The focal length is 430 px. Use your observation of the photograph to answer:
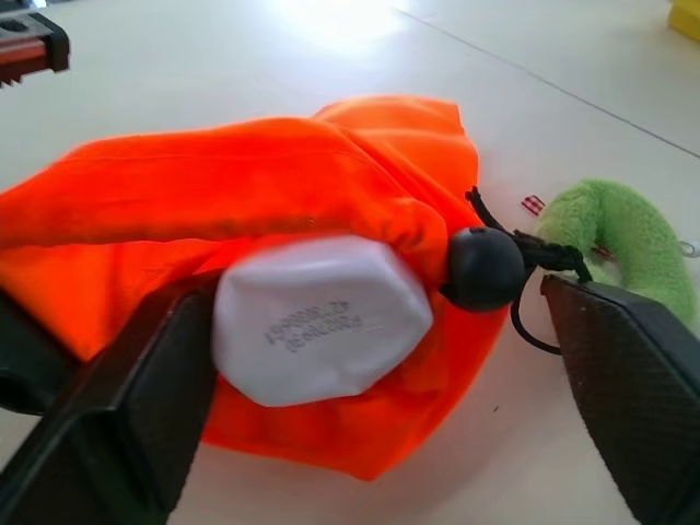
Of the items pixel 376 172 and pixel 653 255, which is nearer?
pixel 376 172

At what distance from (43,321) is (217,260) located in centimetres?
3.5

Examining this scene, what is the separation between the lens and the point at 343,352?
0.279 feet

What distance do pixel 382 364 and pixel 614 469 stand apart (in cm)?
4.3

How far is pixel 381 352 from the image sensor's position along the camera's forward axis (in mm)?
85

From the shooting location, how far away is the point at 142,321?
71 mm

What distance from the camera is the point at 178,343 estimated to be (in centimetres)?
7.2

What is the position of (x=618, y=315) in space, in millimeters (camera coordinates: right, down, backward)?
(45, 9, -70)

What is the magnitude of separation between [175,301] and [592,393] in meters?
0.077

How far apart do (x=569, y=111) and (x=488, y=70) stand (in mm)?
68

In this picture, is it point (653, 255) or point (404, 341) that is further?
point (653, 255)

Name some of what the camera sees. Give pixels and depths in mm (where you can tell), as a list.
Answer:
- white tube (318,321): 81 mm
- black cord stopper (486,269)

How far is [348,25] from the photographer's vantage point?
35.8cm

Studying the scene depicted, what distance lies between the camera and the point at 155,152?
3.19 inches

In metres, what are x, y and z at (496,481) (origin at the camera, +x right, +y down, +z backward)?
(0.040, 0.059, -0.114)

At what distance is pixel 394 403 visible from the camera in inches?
3.93

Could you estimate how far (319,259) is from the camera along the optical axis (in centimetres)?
7.8
